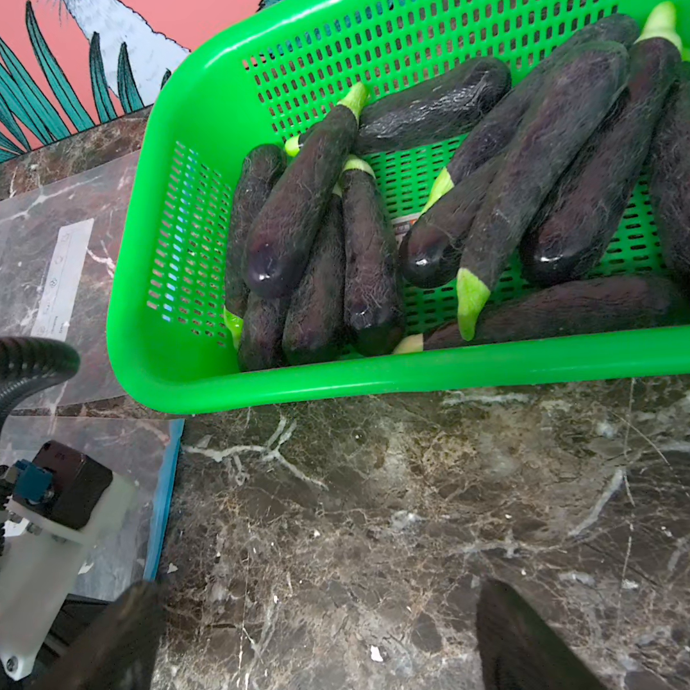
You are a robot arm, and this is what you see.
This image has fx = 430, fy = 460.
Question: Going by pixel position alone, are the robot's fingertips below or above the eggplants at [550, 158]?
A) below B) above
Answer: A

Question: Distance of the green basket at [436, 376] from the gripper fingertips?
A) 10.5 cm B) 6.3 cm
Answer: A

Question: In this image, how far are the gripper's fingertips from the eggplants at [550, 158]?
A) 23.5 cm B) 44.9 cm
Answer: A

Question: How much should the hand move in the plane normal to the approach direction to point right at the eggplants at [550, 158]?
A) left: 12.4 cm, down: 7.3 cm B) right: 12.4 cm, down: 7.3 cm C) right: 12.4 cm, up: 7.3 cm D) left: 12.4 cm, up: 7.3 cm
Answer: C

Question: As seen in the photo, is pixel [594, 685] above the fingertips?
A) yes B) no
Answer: B

